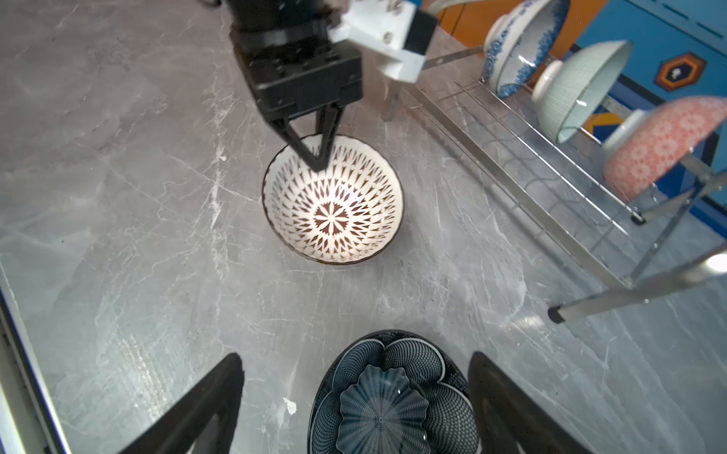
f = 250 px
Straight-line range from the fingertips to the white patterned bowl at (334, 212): 166mm.
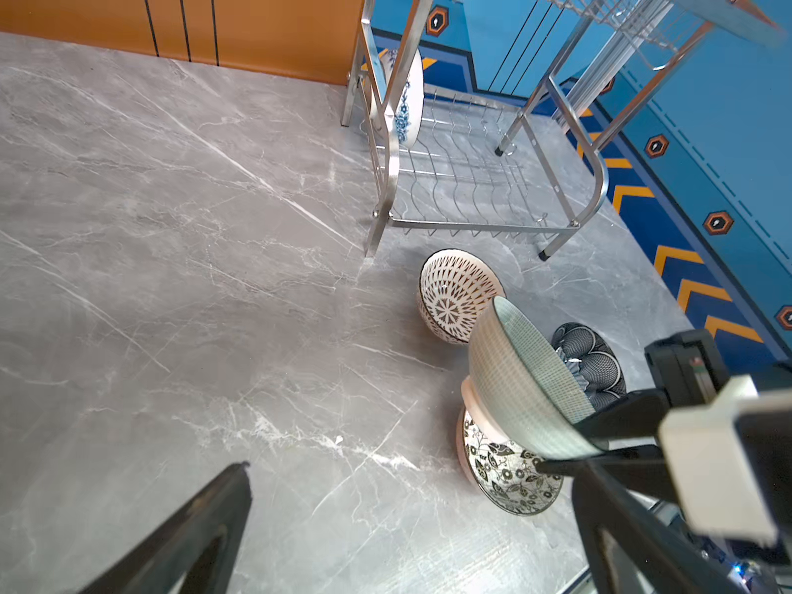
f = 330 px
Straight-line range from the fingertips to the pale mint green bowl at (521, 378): 117mm.
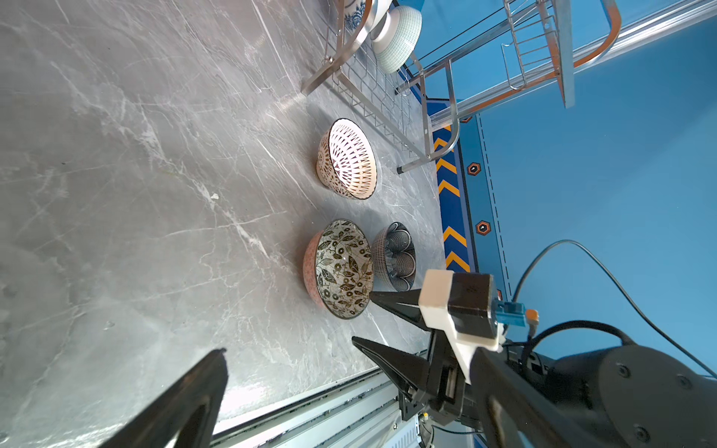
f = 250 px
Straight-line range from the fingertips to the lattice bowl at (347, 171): 339mm.
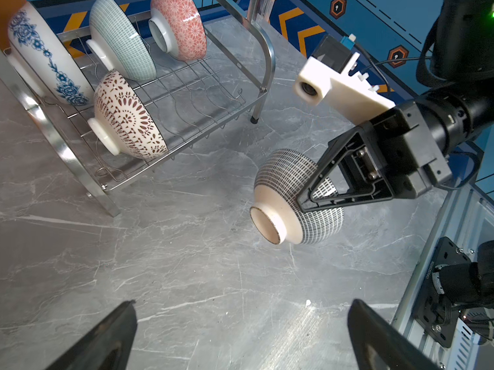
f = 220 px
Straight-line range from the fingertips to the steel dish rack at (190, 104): 419mm.
